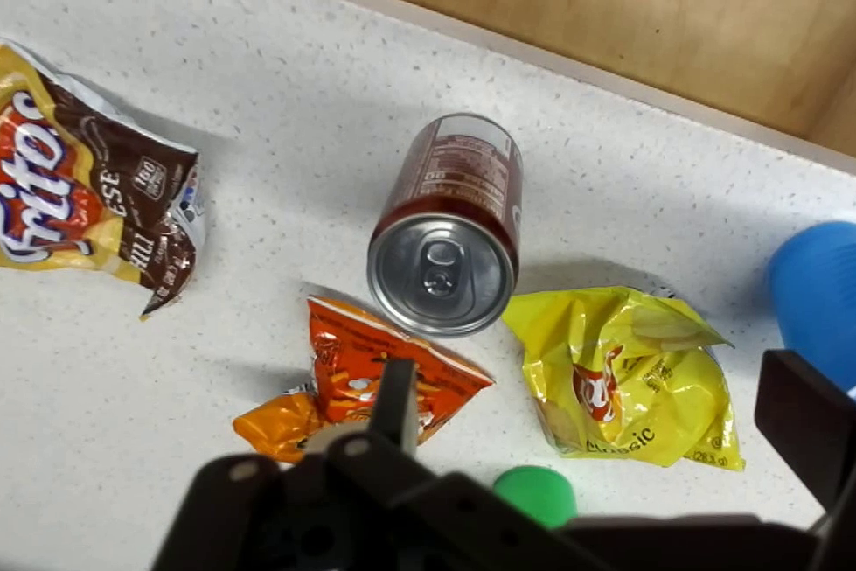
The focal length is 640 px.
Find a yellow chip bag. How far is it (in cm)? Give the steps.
Position in the image: (623, 374)
Edges: (523, 369), (724, 381)
Size in pixels = sqrt((724 - 523)^2 + (381 - 369)^2) = 201 px
Actual size ≈ 10.8 cm
Depth = focal length * actual size / size in pixels = 640 * 10.8 / 201 = 34.4 cm
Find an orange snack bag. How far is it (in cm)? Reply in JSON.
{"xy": [355, 342], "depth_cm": 35.1}
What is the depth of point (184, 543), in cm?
8.9
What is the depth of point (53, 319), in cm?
39.9
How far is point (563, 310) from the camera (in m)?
0.323
